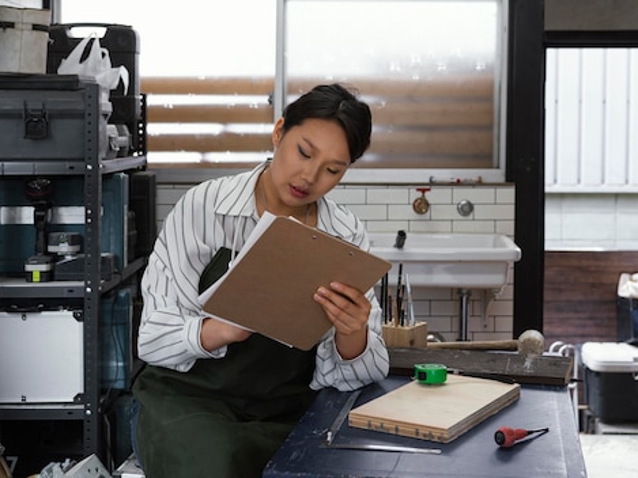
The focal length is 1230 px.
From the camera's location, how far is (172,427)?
292 cm

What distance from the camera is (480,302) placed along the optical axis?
620 cm

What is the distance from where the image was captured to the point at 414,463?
2383 mm

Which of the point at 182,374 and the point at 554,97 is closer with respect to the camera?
the point at 182,374

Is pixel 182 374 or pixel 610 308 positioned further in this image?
pixel 610 308

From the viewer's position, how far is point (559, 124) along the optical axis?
6936 millimetres

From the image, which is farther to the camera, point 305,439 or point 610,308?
point 610,308

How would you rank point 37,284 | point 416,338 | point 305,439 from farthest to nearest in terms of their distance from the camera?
point 37,284 > point 416,338 > point 305,439

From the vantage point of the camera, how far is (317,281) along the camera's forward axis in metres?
2.77

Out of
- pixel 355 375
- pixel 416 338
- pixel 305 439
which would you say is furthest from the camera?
pixel 416 338

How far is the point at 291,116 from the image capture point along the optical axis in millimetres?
3126

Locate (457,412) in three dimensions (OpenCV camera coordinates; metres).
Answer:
(0.30, 0.38, 2.67)

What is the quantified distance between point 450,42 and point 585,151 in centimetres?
119

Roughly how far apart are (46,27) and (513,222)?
2546 mm

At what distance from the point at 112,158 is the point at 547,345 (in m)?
3.10

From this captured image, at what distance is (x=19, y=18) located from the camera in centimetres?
476

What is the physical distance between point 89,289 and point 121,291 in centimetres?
48

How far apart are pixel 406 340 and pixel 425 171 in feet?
8.82

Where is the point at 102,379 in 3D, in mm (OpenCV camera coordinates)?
(-851, 554, 4806)

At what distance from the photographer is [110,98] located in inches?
218

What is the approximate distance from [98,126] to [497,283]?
204 cm

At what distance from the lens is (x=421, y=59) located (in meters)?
6.30

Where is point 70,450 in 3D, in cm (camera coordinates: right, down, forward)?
(-101, 86, 496)
